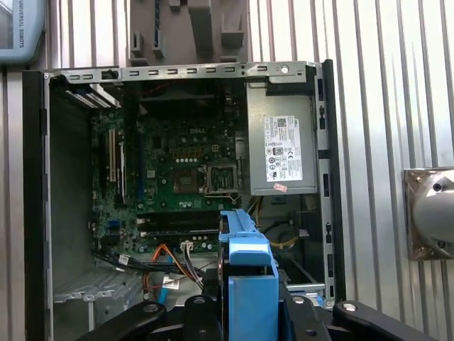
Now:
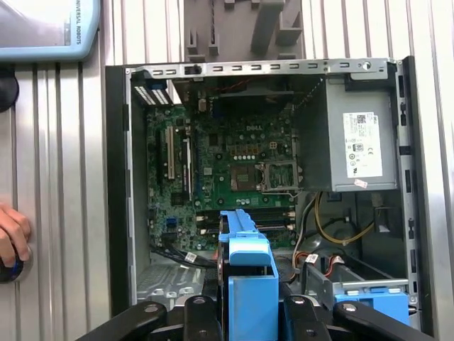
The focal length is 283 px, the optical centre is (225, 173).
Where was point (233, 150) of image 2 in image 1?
[175, 153]
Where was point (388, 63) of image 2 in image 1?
[307, 66]
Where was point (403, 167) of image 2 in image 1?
[322, 171]
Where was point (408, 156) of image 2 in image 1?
[326, 160]
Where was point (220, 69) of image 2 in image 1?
[137, 73]
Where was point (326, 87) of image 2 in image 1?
[247, 90]
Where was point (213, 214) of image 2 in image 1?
[156, 217]
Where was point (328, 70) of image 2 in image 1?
[246, 74]
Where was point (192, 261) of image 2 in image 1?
[125, 263]
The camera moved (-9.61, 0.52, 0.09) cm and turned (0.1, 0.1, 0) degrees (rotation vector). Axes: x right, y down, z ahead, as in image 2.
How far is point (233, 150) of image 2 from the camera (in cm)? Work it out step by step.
Same point in image 1: (175, 153)
Lens distortion: small
Without the rotation = (175, 153) rotated by (-0.1, -0.1, 0) degrees = (174, 153)
Parallax in x = 174 − 233 = -59 px
Pixels from centre = 174 − 225 = -51 px
Depth = (focal length × move right − pixels from centre × move ahead) ÷ parallax = (283 × (-9.61) − (-51) × 0.09) ÷ (-59) = (-2719.63 − (-4.59)) ÷ (-59) = -2715.04 ÷ (-59) = 46.0 cm
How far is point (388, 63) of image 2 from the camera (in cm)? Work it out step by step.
Same point in image 1: (307, 66)
Lens distortion: small
Without the rotation = (307, 66) rotated by (-0.1, -0.1, 0) degrees = (306, 67)
Parallax in x = 306 − 388 = -82 px
Pixels from centre = 306 − 225 = 81 px
Depth = (focal length × move right − pixels from centre × move ahead) ÷ parallax = (283 × (-9.61) − 81 × 0.09) ÷ (-82) = (-2719.63 − 7.29) ÷ (-82) = -2726.92 ÷ (-82) = 33.3 cm
